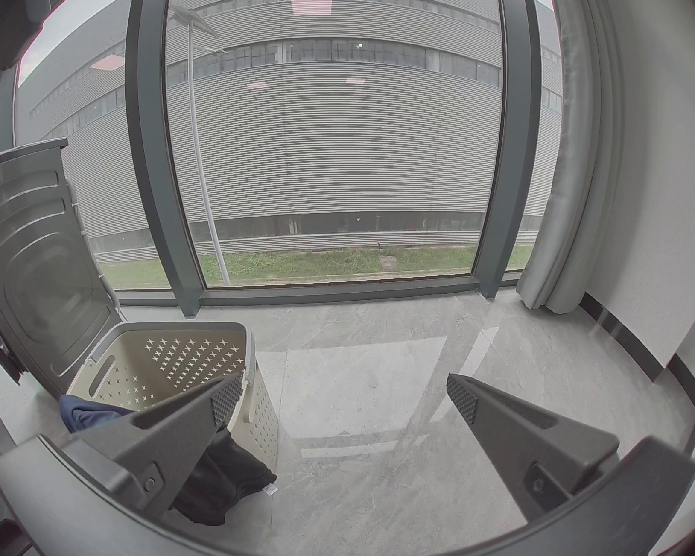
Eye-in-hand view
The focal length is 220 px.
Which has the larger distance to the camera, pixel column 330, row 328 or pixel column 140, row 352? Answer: pixel column 330, row 328
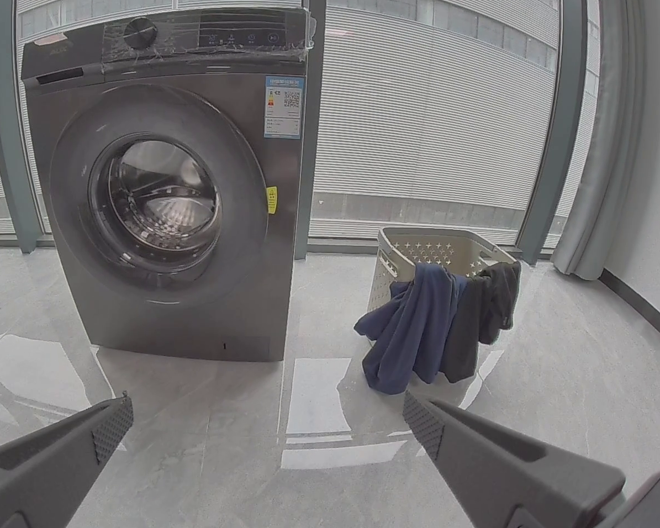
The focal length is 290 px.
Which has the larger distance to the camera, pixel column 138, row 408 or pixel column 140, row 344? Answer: pixel column 140, row 344
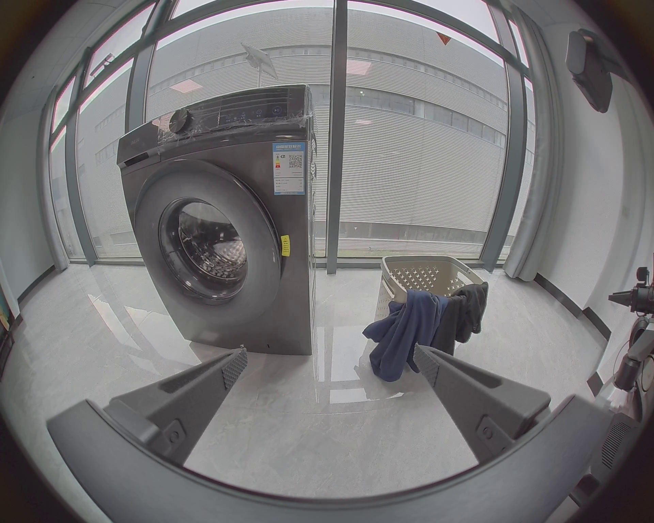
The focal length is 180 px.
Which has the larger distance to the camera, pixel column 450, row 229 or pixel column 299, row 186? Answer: pixel column 450, row 229
